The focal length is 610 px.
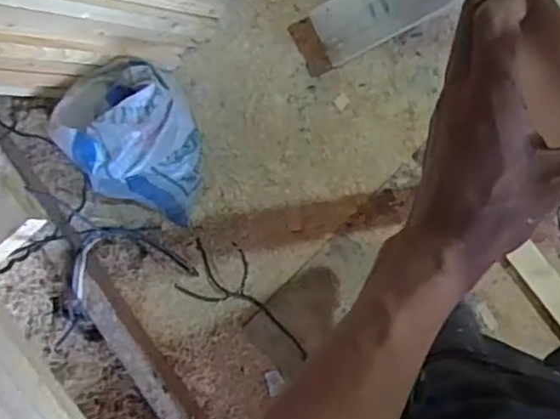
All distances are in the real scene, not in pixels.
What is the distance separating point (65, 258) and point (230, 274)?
368 millimetres

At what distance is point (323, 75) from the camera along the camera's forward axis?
1.406 metres

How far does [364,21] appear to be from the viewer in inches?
51.83

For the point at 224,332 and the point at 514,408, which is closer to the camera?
the point at 514,408

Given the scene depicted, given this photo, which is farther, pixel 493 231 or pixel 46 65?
pixel 46 65

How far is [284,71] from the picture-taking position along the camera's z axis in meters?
1.433

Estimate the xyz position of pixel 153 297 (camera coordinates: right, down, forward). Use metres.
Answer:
(-0.294, 0.207, 1.445)

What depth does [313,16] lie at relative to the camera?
4.352ft

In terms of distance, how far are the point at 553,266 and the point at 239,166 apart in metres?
0.739

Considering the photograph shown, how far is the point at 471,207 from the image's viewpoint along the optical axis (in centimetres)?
31.0

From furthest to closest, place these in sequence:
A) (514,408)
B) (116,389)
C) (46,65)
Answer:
(116,389) → (46,65) → (514,408)

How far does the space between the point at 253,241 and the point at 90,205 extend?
0.391 m

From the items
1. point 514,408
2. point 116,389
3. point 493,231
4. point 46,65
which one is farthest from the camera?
point 116,389

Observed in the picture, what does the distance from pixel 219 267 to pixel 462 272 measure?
3.771ft

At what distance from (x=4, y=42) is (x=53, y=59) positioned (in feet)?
0.357

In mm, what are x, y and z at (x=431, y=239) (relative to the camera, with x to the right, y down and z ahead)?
(84, 17, 333)

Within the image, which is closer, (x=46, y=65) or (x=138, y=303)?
(x=46, y=65)

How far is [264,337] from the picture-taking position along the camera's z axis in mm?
1387

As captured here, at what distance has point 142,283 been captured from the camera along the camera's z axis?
1.446 meters

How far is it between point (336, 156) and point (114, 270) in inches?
22.74

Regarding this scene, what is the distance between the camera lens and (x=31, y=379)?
621 mm

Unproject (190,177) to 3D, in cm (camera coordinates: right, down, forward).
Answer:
(-19.6, -7.0, 136.9)

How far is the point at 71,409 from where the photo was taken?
623 mm
